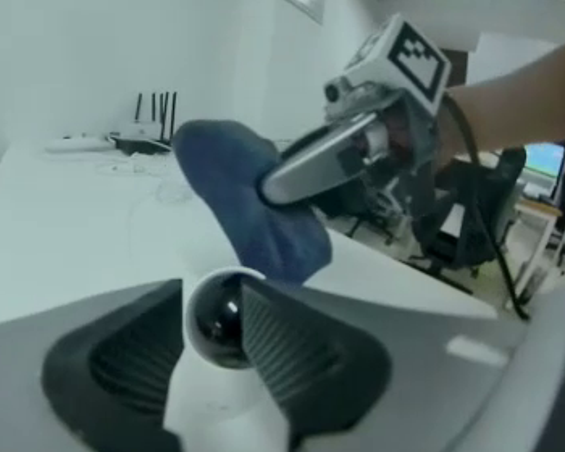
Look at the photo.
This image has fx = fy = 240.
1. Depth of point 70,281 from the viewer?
It's roughly 213 millimetres from the lens.
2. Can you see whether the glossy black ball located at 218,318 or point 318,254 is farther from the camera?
Point 318,254 is farther.
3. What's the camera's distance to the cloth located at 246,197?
I'd say 172 millimetres.
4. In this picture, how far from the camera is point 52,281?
201 millimetres, roughly.
